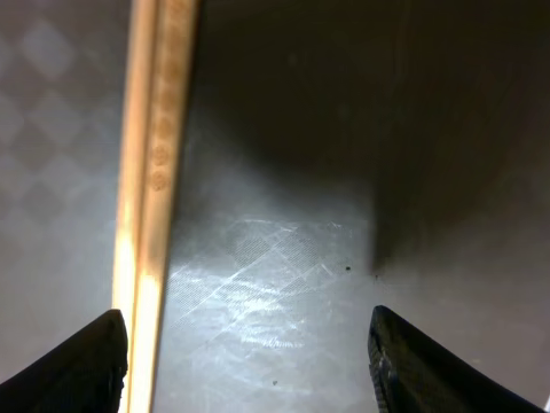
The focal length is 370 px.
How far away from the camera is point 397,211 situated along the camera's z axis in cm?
10.7

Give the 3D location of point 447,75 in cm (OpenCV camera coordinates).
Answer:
(4.2, -3.2, 9.4)

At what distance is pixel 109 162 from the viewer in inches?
4.06

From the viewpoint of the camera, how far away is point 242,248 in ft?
0.367

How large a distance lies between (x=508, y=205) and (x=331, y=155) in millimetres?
49

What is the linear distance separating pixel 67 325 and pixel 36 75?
0.084 meters

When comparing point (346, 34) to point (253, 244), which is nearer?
point (346, 34)

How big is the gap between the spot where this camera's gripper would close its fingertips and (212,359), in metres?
0.040

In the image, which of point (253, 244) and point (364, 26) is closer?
point (364, 26)

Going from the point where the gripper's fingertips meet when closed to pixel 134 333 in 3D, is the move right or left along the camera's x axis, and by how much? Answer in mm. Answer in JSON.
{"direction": "left", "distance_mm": 39}

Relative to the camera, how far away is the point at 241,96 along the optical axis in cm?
9.6

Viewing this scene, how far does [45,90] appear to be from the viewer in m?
0.096

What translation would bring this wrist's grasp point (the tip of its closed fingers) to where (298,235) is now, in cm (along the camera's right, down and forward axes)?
(1.6, -2.6, 1.6)

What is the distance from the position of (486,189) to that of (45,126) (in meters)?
0.123

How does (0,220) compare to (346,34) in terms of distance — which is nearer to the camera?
(346,34)

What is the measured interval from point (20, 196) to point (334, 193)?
0.095 meters

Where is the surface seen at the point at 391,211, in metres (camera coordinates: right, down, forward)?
(0.032, 0.001, 0.107)

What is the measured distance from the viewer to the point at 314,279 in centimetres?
11.5

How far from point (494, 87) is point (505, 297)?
6.1 cm

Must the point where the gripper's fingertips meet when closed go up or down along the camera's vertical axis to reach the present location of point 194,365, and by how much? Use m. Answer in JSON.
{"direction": "down", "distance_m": 0.022}

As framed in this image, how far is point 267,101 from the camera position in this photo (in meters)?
0.097

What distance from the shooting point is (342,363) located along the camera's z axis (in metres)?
0.126

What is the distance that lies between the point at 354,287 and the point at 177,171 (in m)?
0.063

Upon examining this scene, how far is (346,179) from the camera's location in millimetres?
104

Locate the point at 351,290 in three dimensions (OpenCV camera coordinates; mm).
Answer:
(23, 26, 116)
